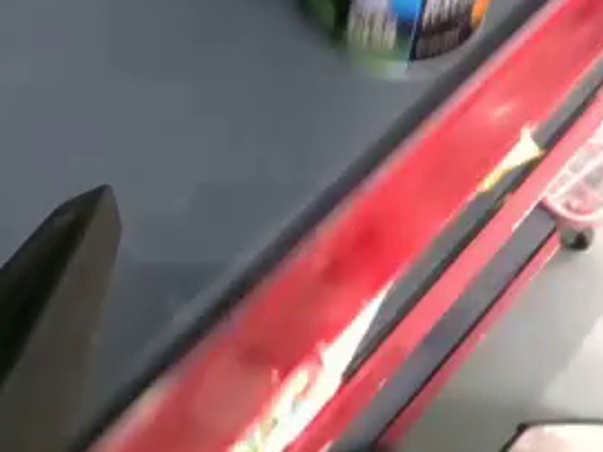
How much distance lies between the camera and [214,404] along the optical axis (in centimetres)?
21.4

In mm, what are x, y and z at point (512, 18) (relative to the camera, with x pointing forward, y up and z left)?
(261, 74, -76)

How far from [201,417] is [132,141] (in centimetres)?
9.0

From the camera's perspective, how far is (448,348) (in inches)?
41.31

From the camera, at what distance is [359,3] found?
0.233 metres

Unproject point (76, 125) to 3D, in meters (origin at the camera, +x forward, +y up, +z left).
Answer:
(0.242, 0.032, 0.072)

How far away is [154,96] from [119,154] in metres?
0.024

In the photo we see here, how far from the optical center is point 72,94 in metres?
0.247

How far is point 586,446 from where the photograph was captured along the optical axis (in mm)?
910

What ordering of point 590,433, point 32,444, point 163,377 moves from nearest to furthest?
1. point 32,444
2. point 163,377
3. point 590,433

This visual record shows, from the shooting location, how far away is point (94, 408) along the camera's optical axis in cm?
20.0

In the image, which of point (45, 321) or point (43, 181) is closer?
point (45, 321)

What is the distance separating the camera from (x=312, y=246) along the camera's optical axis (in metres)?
0.223

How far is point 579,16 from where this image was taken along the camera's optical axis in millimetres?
274

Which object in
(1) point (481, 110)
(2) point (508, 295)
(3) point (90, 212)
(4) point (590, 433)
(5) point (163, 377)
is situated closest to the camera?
(3) point (90, 212)

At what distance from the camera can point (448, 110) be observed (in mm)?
243

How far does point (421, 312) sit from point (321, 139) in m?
0.451

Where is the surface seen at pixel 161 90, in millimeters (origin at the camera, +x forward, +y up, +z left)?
(247, 44, 46)

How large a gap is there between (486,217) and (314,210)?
1.630ft

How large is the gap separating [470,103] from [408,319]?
1.396ft

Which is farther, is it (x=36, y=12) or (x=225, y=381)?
(x=36, y=12)
